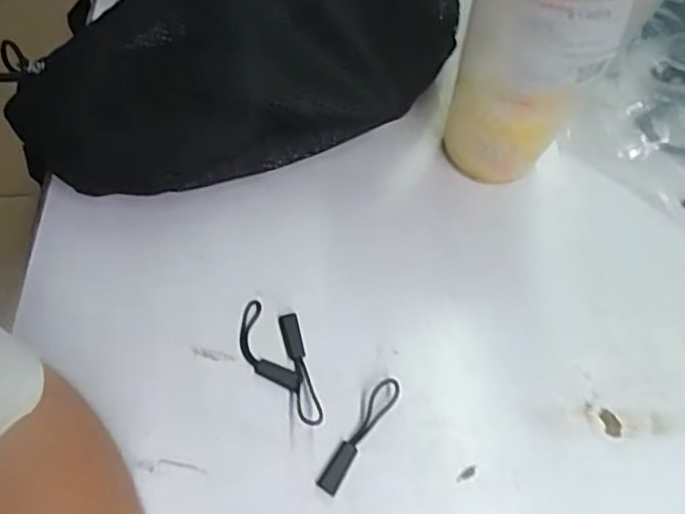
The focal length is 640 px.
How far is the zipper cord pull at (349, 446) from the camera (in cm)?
30.4
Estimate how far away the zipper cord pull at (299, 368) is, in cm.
32.3
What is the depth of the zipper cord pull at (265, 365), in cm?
32.9
